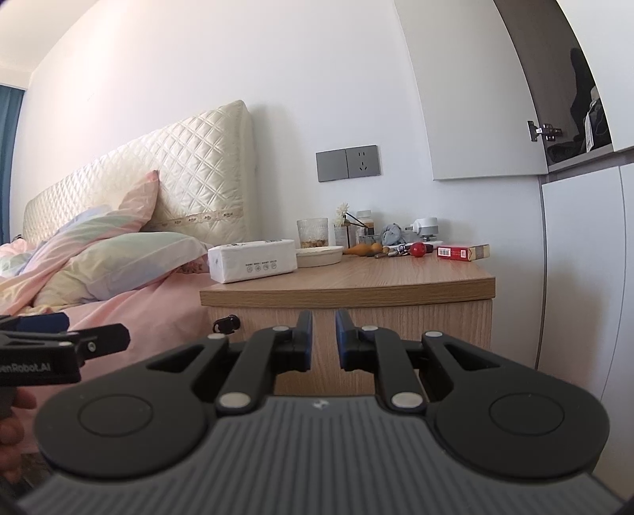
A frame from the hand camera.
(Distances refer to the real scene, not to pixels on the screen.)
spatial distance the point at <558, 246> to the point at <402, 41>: 72 cm
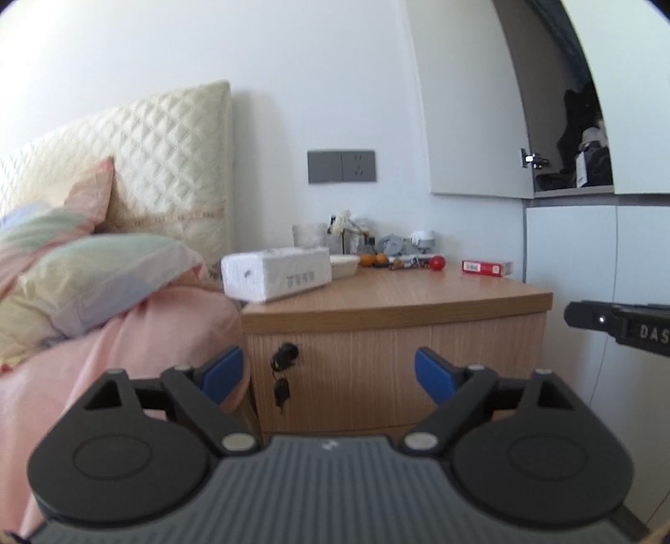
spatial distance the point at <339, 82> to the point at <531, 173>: 61 cm
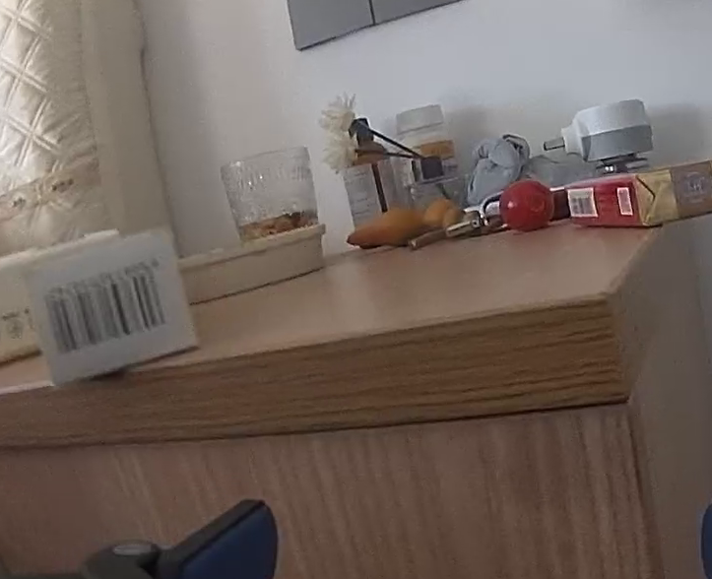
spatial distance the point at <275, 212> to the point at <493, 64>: 22 cm
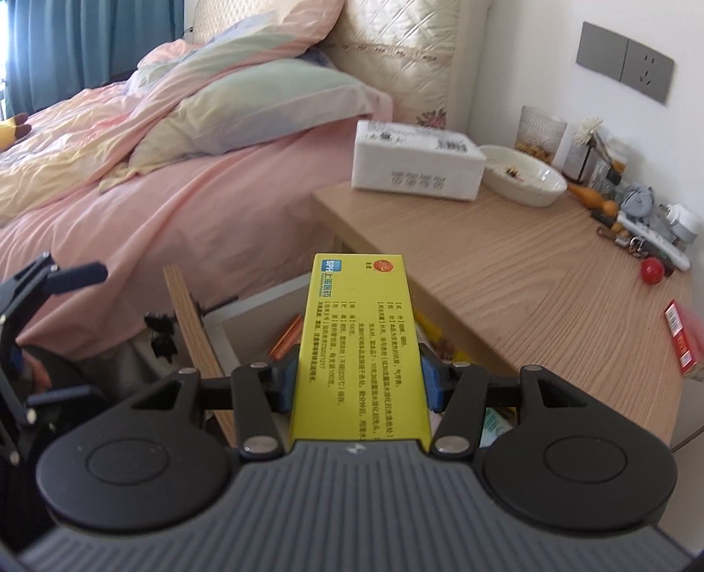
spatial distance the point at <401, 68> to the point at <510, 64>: 21 cm
